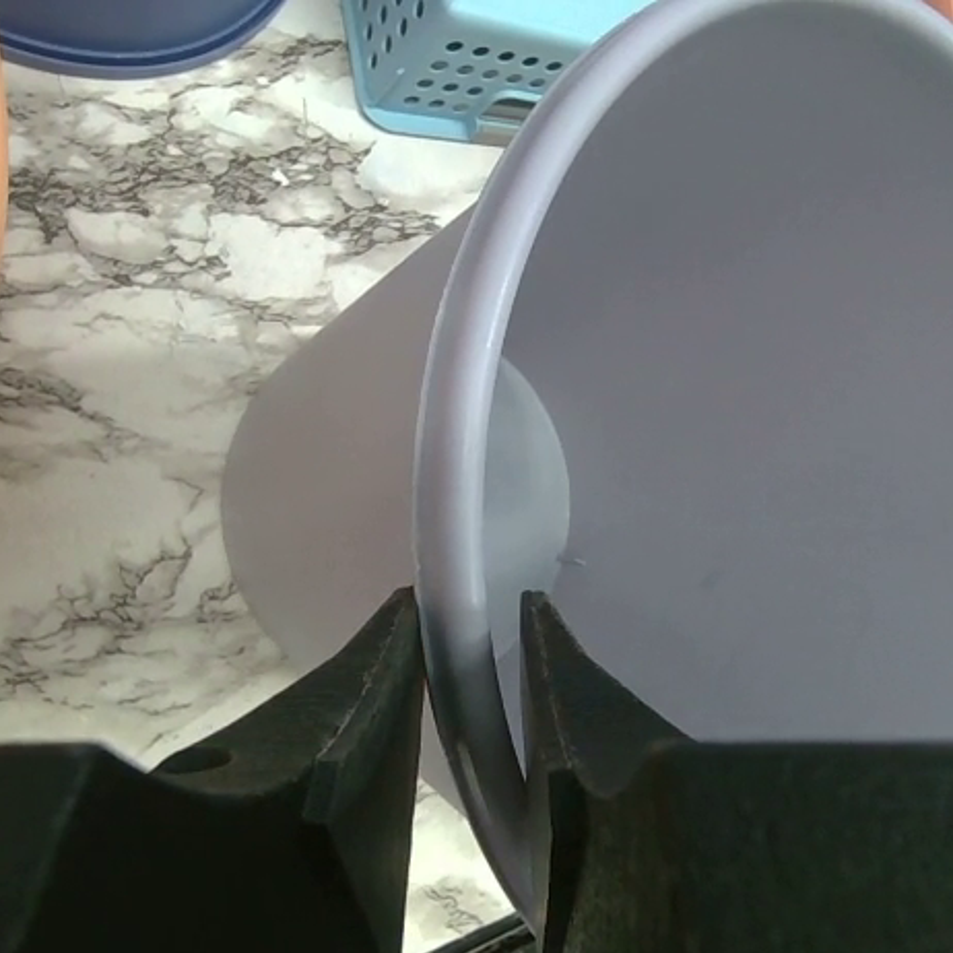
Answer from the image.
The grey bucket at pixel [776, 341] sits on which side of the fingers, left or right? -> Right.
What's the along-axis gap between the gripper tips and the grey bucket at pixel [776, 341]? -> 131 mm.
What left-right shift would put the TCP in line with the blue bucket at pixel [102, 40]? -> Left: 171 mm.
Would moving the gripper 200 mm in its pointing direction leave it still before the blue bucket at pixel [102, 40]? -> Yep.
